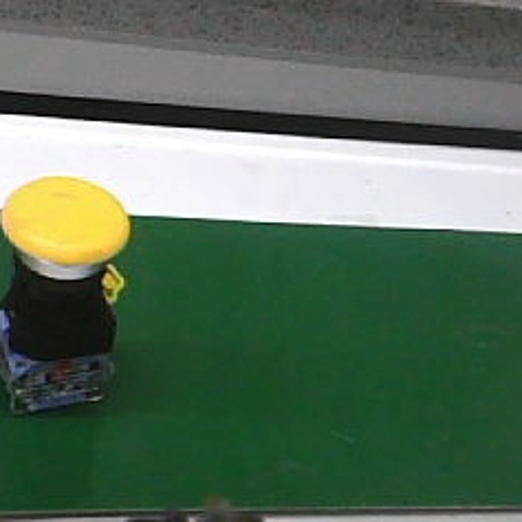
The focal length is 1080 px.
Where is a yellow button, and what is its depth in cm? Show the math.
Position in the image: (60, 221)
Edge pixels: (1, 221), (128, 221)
Size in pixels = 128 − 1 = 127 px
Physical size ≈ 3.7 cm
Depth = focal length × physical size ÷ size in pixels = 1080 × 3.7 ÷ 127 = 31.5 cm
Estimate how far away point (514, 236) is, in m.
0.477
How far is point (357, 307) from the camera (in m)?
0.422
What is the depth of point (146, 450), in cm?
35.0
